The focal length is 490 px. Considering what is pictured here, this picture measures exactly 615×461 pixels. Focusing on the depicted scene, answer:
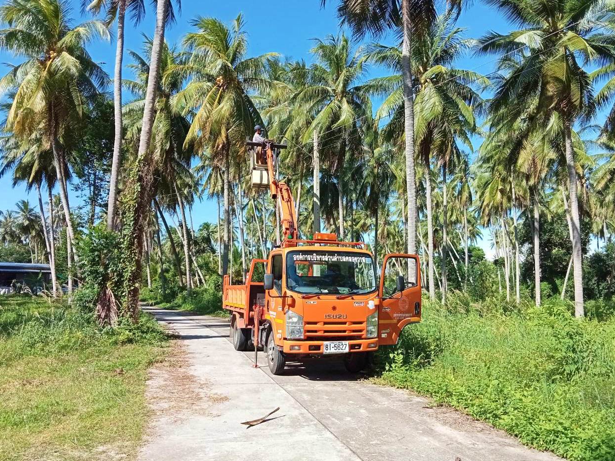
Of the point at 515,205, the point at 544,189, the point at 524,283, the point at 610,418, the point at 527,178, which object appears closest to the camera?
the point at 610,418

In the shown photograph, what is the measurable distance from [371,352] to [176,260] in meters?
27.9

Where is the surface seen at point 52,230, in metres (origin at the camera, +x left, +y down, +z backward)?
(17.81, 0.02, -34.64)

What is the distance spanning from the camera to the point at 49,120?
71.1ft

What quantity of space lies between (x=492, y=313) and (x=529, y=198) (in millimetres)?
18839

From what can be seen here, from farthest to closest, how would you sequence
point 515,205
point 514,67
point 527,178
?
point 515,205
point 527,178
point 514,67

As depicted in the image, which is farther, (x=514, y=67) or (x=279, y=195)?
(x=514, y=67)

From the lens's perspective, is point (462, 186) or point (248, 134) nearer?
point (248, 134)

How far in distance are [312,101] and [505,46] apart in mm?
8428

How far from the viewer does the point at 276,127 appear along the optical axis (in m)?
25.1

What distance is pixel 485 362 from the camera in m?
8.61

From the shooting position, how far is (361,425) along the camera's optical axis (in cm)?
619

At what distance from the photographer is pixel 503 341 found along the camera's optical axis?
33.1ft

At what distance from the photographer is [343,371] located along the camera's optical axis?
32.6ft

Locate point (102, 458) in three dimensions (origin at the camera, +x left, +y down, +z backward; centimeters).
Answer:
(204, 228, -494)

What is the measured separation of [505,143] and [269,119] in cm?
1265

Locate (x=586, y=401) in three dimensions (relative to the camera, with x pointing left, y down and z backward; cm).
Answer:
(-360, 221, -629)

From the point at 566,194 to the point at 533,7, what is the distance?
17.8 m

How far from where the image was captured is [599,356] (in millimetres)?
7855

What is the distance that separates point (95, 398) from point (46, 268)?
48770 mm

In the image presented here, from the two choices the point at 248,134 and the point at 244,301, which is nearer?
the point at 244,301

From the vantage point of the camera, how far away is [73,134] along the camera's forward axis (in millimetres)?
24054

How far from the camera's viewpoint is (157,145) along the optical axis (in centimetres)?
2464
